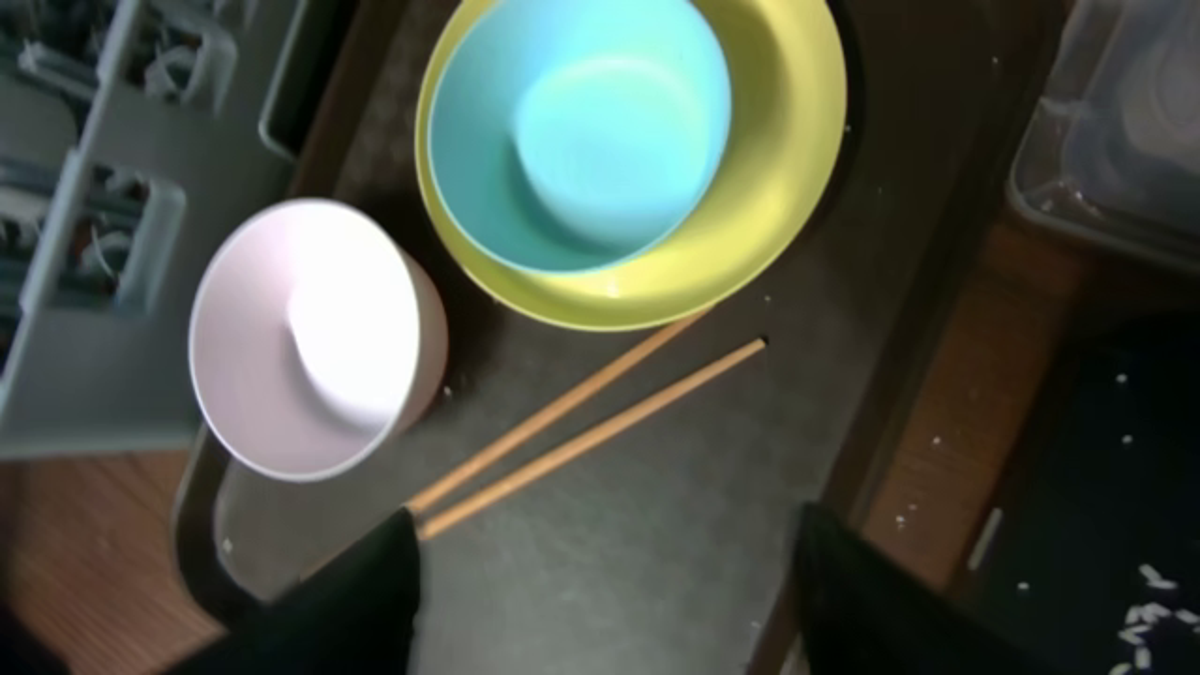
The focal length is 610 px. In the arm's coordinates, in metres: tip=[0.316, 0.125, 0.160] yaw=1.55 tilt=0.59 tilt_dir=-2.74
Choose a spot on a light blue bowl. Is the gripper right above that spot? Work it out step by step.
Light blue bowl: pixel (582, 113)
Spot straight below the gripper: (700, 458)
Gap right in the picture ≈ -0.050 m
Gap up in the picture ≈ 0.152 m
Picture right, in the arm's axes = (cos(yaw), sin(yaw)) = (cos(1.55), sin(1.55)) = (0.021, 1.000)
Picture up, in the arm's axes = (-sin(yaw), cos(yaw)) = (-1.000, 0.021)
Move = gap right · picture right + gap up · picture up = -0.050 · (0.021, 1.000) + 0.152 · (-1.000, 0.021) = (-0.153, -0.047) m
Target = tip + move = (0.316, 0.125) + (-0.153, -0.047) = (0.163, 0.078) m
Distance to move = √((-0.153)² + (-0.047)²) = 0.160 m
Lined up (within 0.02 m)? 0.160 ≥ 0.02, so no
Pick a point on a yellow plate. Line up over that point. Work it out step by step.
Yellow plate: pixel (777, 34)
Spot straight below the gripper: (700, 458)
Gap right in the picture ≈ 0.034 m
Gap up in the picture ≈ 0.172 m
Picture right, in the arm's axes = (cos(yaw), sin(yaw)) = (cos(1.55), sin(1.55)) = (0.021, 1.000)
Picture up, in the arm's axes = (-sin(yaw), cos(yaw)) = (-1.000, 0.021)
Move = gap right · picture right + gap up · picture up = 0.034 · (0.021, 1.000) + 0.172 · (-1.000, 0.021) = (-0.171, 0.038) m
Target = tip + move = (0.316, 0.125) + (-0.171, 0.038) = (0.145, 0.163) m
Distance to move = √((-0.171)² + 0.038²) = 0.175 m
Lined up before the move (within 0.02 m)? 0.175 ≥ 0.02, so no
